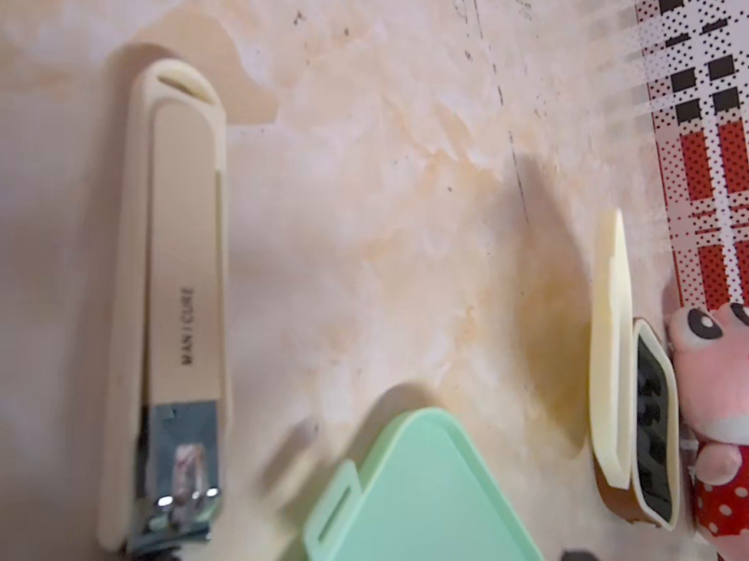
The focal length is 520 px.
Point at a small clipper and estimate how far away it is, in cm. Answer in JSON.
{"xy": [167, 336], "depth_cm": 9.5}
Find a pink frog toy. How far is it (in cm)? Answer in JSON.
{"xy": [740, 387], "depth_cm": 40.4}
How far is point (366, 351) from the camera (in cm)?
14.6
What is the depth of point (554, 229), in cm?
27.1
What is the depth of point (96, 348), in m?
0.092
